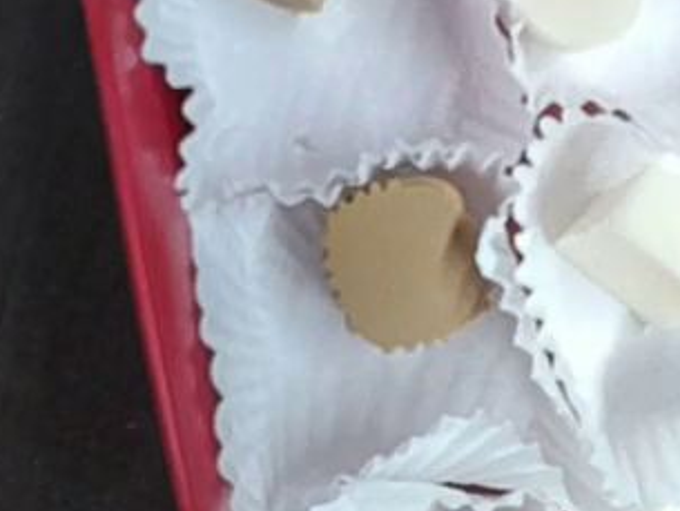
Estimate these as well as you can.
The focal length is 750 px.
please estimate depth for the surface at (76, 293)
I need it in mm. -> roughly 146 millimeters
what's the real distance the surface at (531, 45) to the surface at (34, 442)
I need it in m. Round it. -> roughly 0.13 meters
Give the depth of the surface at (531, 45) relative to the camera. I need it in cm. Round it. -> roughly 13 centimeters
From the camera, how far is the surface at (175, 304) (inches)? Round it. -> roughly 4 inches
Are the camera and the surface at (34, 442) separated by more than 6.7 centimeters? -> yes
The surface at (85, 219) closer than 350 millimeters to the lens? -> yes
